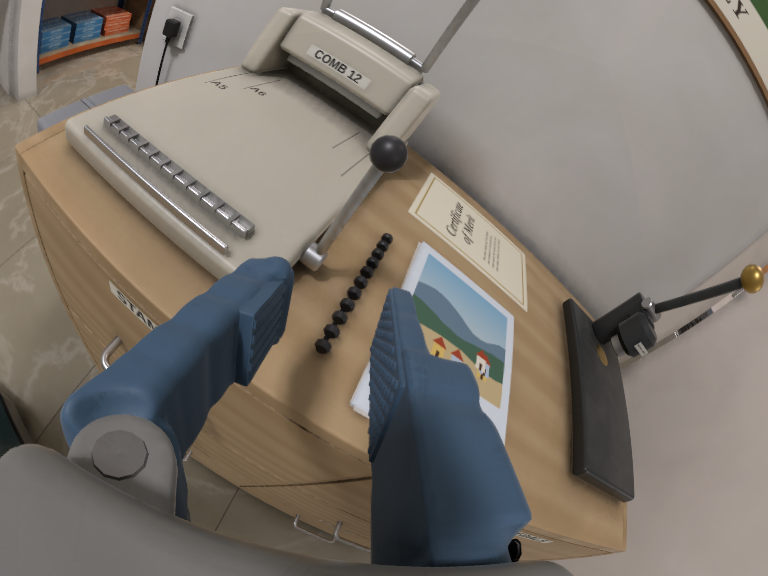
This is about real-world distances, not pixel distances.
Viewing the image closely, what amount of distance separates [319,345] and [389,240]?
14.3 cm

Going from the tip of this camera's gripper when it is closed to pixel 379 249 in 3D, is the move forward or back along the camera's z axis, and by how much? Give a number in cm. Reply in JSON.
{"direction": "forward", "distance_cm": 15.3}

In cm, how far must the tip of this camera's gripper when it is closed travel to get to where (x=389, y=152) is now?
8.7

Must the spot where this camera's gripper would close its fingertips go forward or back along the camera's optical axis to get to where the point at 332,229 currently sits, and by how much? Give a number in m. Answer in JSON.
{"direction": "forward", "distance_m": 0.071}

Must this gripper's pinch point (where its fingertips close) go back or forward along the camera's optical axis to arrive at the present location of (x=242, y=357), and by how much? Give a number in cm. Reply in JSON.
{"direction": "back", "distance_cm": 5.1}

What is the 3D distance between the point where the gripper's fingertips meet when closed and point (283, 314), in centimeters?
4.1

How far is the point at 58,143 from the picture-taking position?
0.541ft

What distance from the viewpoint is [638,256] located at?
19.39 inches

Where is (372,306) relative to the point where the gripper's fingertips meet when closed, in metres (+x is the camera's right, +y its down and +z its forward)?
(-0.007, 0.002, 0.127)

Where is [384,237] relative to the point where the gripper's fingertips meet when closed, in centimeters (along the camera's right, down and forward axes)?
(0.3, -6.2, 17.4)

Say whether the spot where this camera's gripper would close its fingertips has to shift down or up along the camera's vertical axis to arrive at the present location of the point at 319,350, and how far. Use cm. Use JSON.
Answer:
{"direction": "down", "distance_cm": 2.9}

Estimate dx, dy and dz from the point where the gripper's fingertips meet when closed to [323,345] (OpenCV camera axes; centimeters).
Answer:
(-3.7, 2.4, 6.8)

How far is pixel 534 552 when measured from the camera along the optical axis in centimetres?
31.9

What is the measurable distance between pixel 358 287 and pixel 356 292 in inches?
0.63

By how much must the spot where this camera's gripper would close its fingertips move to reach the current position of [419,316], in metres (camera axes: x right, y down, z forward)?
(0.034, 0.012, 0.146)

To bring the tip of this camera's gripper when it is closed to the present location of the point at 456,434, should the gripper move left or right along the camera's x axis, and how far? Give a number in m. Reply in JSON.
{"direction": "right", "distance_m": 0.017}

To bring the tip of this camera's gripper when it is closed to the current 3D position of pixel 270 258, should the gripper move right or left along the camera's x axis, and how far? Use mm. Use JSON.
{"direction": "left", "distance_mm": 40}

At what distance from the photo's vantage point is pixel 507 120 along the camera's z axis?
445 millimetres

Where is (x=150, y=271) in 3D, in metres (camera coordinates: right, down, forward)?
(-0.152, -0.011, 0.178)
